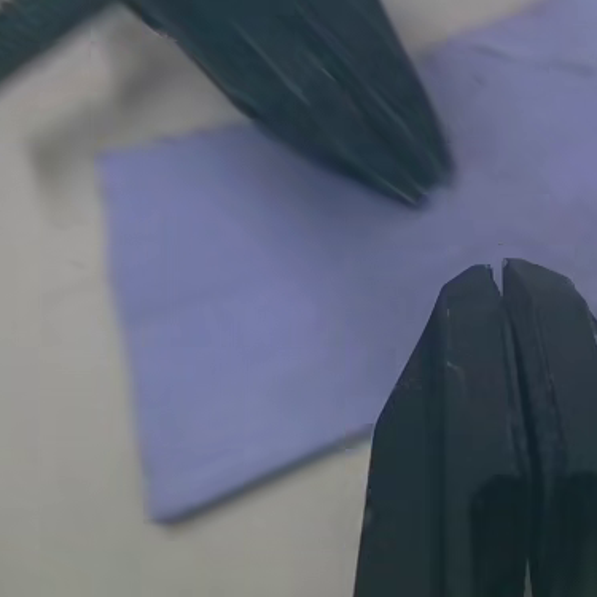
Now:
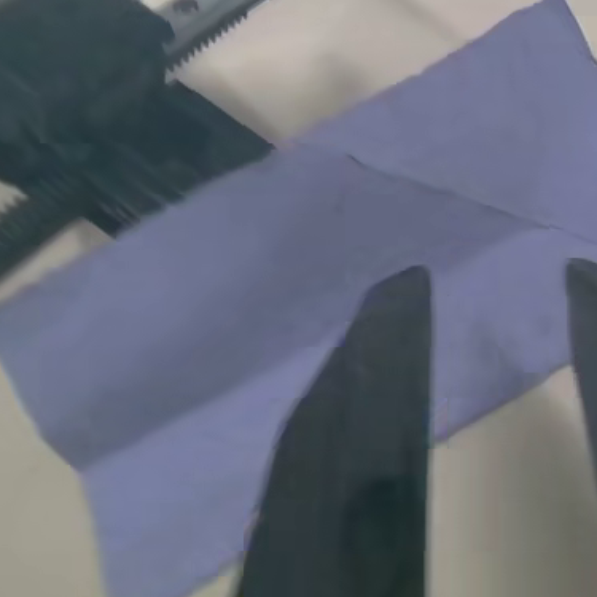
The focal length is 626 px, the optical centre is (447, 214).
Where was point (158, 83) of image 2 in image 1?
moved
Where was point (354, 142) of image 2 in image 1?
moved
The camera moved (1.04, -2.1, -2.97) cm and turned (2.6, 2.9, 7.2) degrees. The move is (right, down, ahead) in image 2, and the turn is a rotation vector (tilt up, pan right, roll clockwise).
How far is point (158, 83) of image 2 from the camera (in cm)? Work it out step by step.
Match in image 1: it moved, so can't triangulate
Depth ~ 13.7 cm
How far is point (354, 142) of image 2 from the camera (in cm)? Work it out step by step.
Match in image 1: it moved, so can't triangulate
Depth ~ 14.0 cm
